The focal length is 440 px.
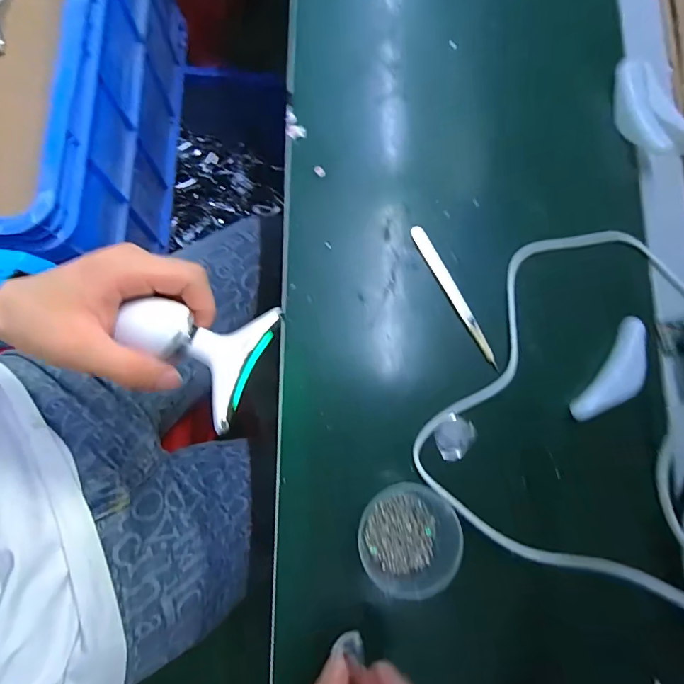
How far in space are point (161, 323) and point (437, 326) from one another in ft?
0.663

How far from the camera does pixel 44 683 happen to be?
33.6cm

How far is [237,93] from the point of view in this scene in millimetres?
874

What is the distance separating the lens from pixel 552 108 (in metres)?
0.393

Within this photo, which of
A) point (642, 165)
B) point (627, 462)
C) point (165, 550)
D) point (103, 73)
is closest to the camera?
point (627, 462)

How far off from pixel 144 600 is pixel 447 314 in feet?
1.184

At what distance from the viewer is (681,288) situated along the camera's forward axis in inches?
14.02

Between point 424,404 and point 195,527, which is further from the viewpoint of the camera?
point 195,527

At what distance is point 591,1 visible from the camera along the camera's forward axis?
15.17 inches

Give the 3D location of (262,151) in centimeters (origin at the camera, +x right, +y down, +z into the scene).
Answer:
(-18.1, -43.2, 101.0)

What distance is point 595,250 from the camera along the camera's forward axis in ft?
1.197

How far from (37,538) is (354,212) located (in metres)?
0.354

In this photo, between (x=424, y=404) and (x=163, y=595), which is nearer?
(x=424, y=404)

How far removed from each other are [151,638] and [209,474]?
156 millimetres

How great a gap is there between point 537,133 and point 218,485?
0.473 meters

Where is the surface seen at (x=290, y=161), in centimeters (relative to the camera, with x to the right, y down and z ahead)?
(-4.3, -15.1, 37.4)

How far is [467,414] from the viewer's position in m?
0.336

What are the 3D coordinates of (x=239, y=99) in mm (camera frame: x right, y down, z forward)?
(-204, -484, 888)

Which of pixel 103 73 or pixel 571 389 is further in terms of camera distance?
pixel 103 73

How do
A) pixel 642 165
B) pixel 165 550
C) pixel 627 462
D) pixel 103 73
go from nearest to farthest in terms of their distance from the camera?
pixel 627 462
pixel 642 165
pixel 165 550
pixel 103 73

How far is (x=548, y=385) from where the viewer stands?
35.2 centimetres

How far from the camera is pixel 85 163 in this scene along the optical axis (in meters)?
0.487

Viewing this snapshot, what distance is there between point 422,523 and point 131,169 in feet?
1.900
